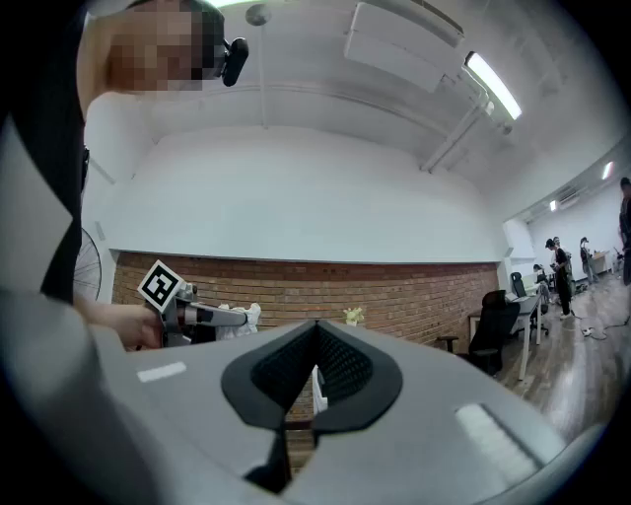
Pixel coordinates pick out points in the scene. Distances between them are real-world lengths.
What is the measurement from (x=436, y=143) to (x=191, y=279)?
3409 mm

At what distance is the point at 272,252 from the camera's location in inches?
40.87

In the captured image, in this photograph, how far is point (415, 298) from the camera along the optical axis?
4.181 ft

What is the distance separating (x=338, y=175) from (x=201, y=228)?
1.302 meters

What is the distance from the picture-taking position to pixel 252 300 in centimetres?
105.2

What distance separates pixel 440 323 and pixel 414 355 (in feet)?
6.156

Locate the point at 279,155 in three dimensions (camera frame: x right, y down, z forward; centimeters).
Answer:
(-38.8, -94.3, 131.9)

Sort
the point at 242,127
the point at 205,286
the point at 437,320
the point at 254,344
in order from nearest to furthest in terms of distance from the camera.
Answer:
1. the point at 254,344
2. the point at 205,286
3. the point at 437,320
4. the point at 242,127

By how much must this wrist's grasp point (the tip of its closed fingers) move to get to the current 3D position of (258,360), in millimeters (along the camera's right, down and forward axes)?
(-20, -3, -51)

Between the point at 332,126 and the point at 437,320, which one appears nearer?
the point at 437,320

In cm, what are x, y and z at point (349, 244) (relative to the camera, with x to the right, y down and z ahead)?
(24.7, -4.4, 116.1)

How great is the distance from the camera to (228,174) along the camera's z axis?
45.49 inches

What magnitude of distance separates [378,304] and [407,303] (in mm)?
333

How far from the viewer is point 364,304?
3.878 feet

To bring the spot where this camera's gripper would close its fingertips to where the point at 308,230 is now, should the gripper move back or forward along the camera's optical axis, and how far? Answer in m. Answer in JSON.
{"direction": "forward", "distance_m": 1.024}

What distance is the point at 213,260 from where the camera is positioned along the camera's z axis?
3.551ft

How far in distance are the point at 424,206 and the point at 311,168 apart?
4.386 feet

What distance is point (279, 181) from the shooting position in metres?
1.217

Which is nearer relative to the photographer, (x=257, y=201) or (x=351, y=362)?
(x=351, y=362)

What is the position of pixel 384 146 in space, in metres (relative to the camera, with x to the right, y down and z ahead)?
(0.898, -1.413, 1.702)

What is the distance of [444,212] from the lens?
60.20 inches

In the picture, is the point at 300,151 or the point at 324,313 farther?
the point at 300,151

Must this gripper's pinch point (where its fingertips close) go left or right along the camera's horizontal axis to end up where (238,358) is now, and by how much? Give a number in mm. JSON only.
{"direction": "left", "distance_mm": 30}

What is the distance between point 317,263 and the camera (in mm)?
1225

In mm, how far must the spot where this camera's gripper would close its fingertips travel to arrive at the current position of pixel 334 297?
1116

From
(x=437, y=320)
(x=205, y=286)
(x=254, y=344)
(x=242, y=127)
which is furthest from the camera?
(x=242, y=127)

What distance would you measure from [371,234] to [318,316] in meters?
0.797
